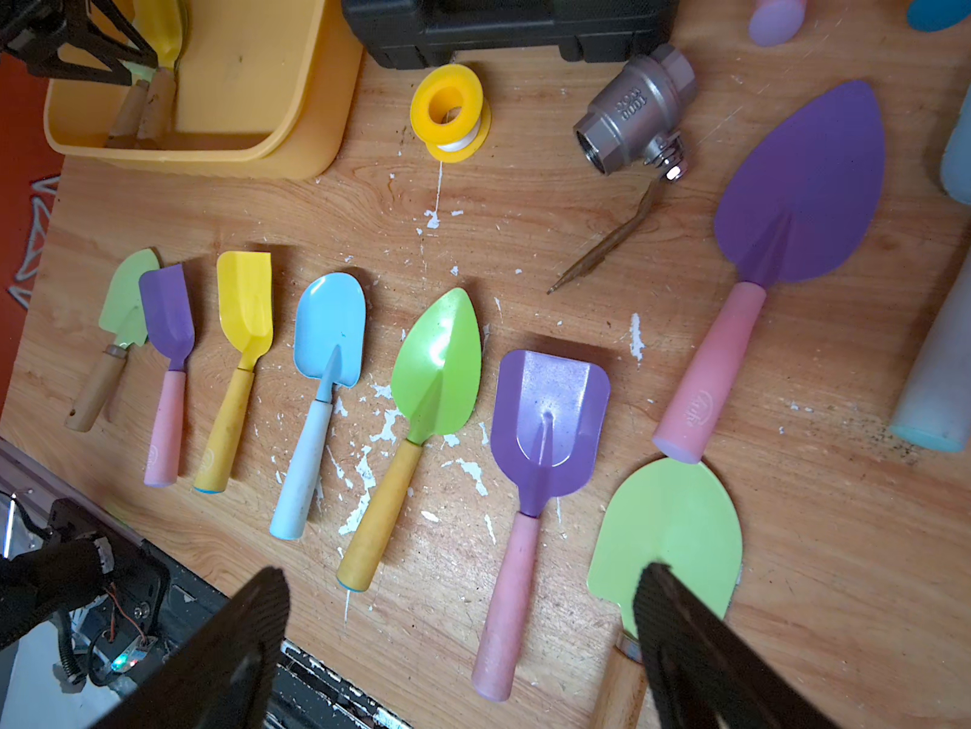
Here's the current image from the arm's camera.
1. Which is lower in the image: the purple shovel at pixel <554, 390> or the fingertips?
the fingertips
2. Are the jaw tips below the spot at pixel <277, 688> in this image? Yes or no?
no
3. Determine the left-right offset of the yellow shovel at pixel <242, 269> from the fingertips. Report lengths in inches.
left by 8.1 inches
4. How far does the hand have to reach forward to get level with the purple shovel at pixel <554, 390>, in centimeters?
approx. 16.9 centimeters
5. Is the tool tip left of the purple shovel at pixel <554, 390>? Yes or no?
yes
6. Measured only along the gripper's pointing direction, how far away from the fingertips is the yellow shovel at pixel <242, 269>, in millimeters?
approx. 307 millimeters
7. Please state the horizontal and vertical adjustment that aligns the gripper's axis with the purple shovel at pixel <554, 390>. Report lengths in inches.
right by 2.3 inches / down by 2.0 inches
